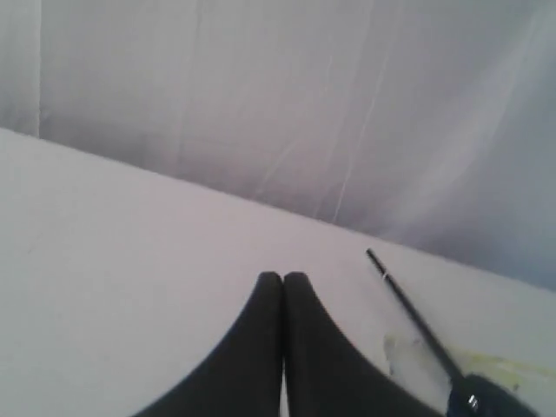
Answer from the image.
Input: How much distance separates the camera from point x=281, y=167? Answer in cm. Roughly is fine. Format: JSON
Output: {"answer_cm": 80}
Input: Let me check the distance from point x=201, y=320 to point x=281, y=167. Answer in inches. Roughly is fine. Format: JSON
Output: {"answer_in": 16}
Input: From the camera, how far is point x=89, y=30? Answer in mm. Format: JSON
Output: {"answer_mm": 750}
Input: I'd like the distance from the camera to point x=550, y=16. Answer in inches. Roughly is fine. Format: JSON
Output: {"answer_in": 26}
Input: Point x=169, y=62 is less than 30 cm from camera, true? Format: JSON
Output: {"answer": false}
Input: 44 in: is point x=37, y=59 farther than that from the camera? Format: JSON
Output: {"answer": false}
